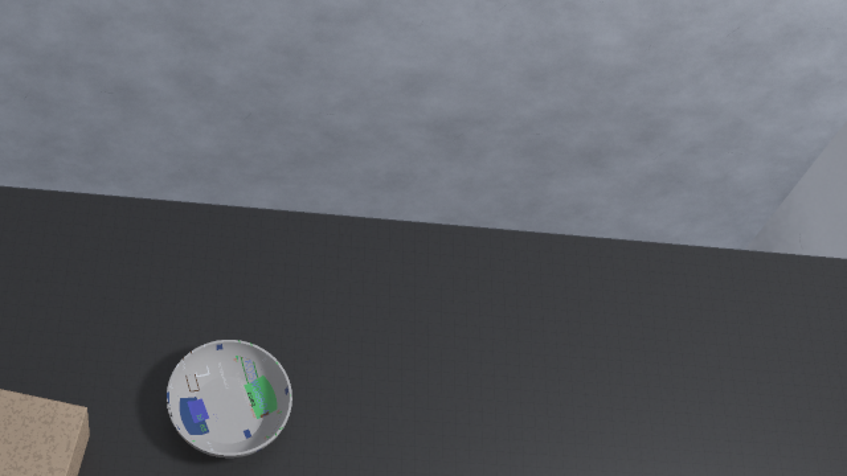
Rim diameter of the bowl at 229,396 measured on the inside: 3.1 inches
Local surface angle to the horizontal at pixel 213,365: 45 deg
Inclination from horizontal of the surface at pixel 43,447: 0 deg
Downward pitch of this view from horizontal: 59 deg
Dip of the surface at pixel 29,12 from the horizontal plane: 90 deg
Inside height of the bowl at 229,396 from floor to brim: 0.9 inches
